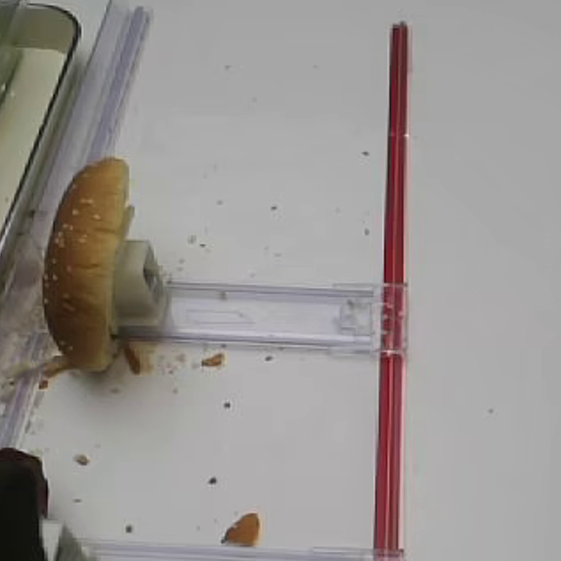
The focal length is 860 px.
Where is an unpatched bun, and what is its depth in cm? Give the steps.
Location: (85, 266)
Opposite edges: (73, 366), (96, 162)
Span in pixels = √((96 - 73)² + (366 - 162)²) = 205 px
Physical span ≈ 8.6 cm
Distance from the camera = focal length · physical span / span in pixels = 860 · 8.6 / 205 = 36.1 cm
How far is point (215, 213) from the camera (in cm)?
45.2
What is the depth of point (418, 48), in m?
0.536
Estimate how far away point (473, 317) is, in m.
0.413
